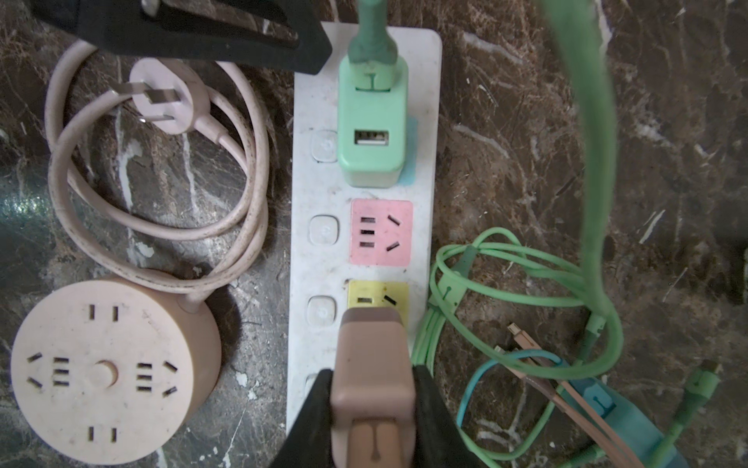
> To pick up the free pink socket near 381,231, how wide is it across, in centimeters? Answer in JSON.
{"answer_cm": 3.4}
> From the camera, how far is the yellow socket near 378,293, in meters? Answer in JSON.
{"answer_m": 0.146}
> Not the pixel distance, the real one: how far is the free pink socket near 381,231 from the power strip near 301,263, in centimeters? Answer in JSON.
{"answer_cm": 4.7}
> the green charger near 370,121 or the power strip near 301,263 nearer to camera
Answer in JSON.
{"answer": "green charger"}
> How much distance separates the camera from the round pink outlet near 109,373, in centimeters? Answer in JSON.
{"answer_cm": 14.4}
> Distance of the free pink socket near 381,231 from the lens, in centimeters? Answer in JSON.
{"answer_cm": 14.3}
